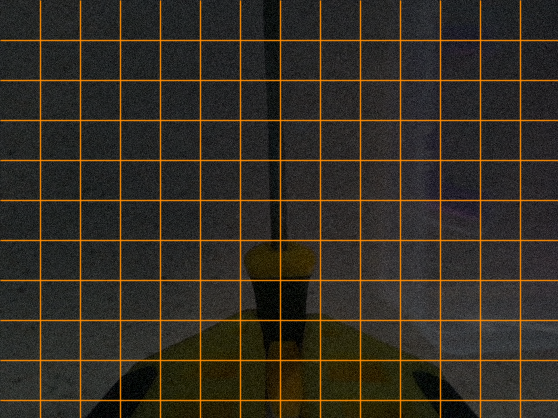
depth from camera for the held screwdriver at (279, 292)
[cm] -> 7.9 centimetres.
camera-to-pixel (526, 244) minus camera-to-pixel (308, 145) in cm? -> 4.6 centimetres.
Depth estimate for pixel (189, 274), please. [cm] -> 18.6 centimetres.
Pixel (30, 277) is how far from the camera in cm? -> 16.5 centimetres.
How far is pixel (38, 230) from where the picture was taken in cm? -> 16.6 centimetres.
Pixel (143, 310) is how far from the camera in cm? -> 17.9 centimetres.
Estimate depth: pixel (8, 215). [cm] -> 16.3 centimetres.
